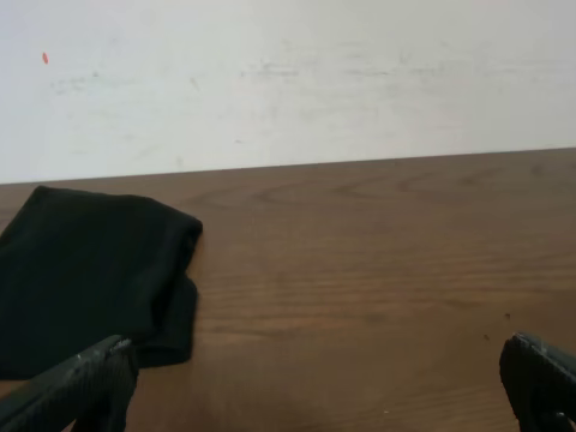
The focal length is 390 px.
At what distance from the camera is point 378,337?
31.6 cm

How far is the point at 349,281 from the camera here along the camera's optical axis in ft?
1.24

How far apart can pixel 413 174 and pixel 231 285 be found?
0.35 metres

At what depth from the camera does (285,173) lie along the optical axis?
60.0cm

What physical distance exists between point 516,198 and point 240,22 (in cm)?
44.4

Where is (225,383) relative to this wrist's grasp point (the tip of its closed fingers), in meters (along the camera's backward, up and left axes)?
(-0.190, -0.087, 0.052)

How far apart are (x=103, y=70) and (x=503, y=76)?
1.931 feet

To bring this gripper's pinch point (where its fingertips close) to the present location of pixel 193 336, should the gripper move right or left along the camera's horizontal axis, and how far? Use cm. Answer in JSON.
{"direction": "left", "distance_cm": 8.3}

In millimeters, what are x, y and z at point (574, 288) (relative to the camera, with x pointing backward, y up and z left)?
(-359, -72, -282)

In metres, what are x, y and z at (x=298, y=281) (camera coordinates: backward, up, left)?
(-0.381, -0.064, -0.011)

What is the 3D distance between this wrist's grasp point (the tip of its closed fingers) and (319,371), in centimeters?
21.3

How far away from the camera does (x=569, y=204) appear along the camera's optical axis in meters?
0.50

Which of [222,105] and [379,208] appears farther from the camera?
[222,105]

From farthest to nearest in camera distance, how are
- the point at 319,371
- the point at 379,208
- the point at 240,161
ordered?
the point at 240,161
the point at 379,208
the point at 319,371

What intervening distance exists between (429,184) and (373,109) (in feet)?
0.47

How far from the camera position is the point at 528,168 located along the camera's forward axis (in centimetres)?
60.8

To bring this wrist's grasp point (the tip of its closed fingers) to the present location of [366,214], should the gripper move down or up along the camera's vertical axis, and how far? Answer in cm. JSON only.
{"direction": "up", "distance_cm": 3.6}

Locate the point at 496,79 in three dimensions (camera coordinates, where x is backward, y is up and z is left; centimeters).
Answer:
(-60.1, 22.1, -33.7)

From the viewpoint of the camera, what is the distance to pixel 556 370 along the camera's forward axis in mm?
72

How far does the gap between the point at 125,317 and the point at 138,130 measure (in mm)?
335

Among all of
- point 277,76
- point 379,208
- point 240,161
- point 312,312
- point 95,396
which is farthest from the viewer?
point 240,161

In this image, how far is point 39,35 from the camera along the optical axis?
1.584ft

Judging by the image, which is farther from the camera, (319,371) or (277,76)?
(277,76)

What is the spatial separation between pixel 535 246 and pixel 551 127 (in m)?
0.36

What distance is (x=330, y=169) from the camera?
608 millimetres

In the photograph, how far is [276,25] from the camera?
51.6 cm

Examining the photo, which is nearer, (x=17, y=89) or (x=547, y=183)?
(x=17, y=89)
